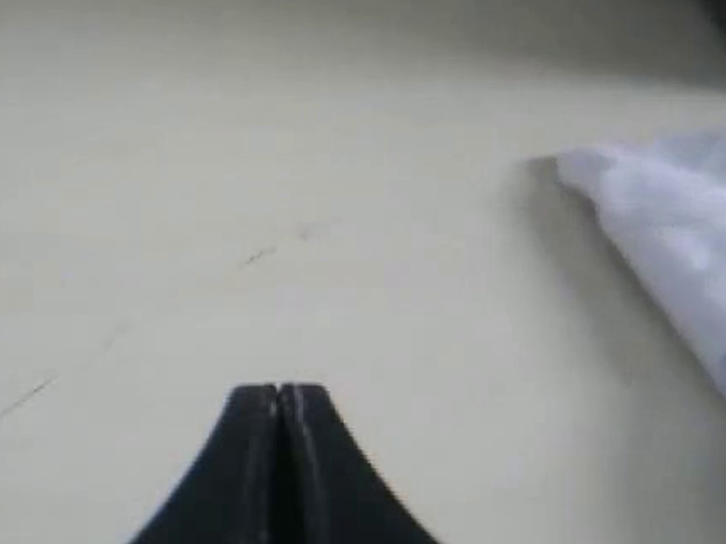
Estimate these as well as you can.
Measured from the fingertips, the shirt at pixel column 715, row 243 is 0.27 m away.
